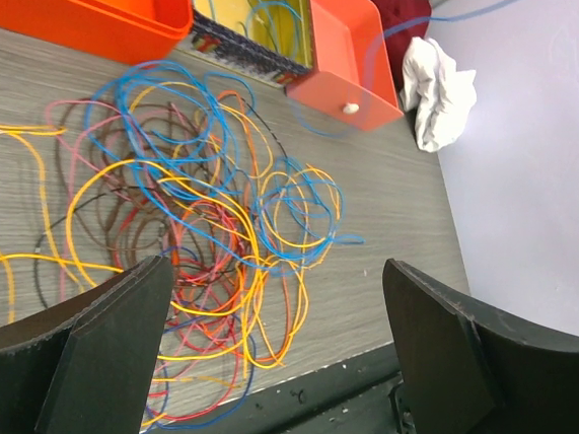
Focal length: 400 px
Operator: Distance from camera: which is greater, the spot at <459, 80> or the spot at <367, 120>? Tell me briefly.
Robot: The farther one is the spot at <459, 80>.
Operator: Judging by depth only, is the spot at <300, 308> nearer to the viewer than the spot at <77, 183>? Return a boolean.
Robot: False
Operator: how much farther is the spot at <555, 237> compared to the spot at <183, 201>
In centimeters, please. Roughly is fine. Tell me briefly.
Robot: I'd say 38 cm.
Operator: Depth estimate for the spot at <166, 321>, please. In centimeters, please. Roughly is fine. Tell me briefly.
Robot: Around 30 cm.
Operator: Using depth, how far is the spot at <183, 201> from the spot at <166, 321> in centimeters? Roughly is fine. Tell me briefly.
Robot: ~10 cm
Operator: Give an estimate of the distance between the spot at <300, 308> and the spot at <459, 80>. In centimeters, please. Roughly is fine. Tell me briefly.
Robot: About 54 cm apart.
